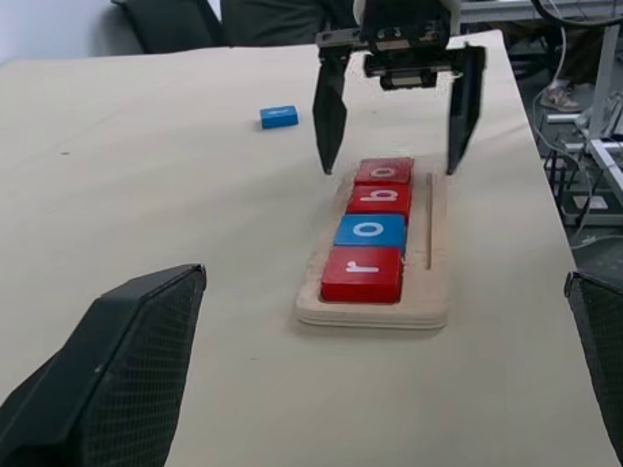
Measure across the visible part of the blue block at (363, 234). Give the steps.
Physical span ≈ 3.2 cm
Opposite edges: (335, 234), (405, 234)
Apparent span = 405 - 335 = 70 px
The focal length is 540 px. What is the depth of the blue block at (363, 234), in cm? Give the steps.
Distance from the camera = focal length * physical span / apparent span = 540 * 3.2 / 70 = 24.7 cm
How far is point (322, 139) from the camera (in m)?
0.33
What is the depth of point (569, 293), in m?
0.10
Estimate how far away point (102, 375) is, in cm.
6.2
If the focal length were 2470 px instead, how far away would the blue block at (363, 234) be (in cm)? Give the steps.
Distance from the camera = focal length * physical span / apparent span = 2470 * 3.2 / 70 = 112.9 cm
